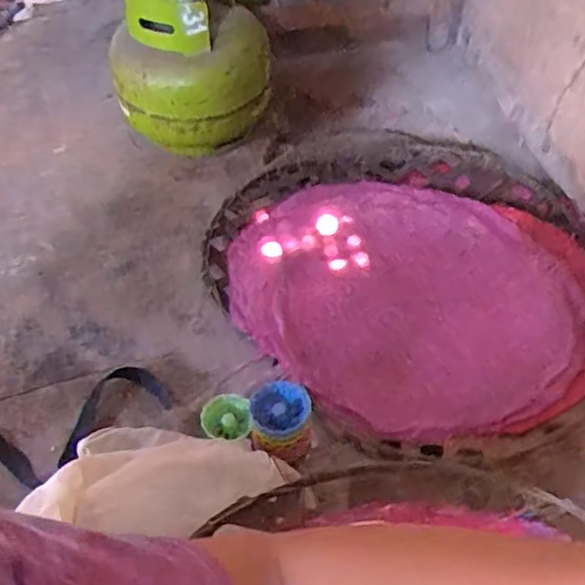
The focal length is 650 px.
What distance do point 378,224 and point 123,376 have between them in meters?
0.410

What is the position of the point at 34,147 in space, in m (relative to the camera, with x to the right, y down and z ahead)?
(-0.429, -0.242, 1.065)

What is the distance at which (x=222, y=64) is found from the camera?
0.942 metres

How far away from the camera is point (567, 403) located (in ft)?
2.387

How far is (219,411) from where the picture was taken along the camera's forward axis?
2.478 feet

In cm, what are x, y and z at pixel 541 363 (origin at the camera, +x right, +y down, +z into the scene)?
(28.6, 8.2, 76.2)

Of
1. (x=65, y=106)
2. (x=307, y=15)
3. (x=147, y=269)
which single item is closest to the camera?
(x=147, y=269)

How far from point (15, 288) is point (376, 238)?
0.507 meters

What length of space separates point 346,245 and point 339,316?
4.54 inches

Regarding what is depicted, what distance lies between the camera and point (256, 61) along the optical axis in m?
0.993

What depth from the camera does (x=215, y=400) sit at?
29.95 inches

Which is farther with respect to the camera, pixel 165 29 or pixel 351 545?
pixel 165 29

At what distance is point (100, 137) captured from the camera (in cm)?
108.5

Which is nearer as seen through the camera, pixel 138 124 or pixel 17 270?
pixel 17 270

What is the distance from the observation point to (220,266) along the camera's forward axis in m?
0.909

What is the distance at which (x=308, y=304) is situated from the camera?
84.2 cm

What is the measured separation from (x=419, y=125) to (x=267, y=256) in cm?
49.4

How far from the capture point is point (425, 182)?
3.364ft

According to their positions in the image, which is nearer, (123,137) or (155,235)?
(155,235)

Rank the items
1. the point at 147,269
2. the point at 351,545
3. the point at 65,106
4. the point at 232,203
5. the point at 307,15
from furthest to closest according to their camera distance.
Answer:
1. the point at 307,15
2. the point at 65,106
3. the point at 232,203
4. the point at 147,269
5. the point at 351,545

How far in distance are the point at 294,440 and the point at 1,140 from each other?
0.762 m

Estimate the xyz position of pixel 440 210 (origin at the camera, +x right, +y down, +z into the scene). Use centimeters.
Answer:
(21.1, -11.7, 93.8)

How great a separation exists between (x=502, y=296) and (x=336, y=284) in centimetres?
21.1
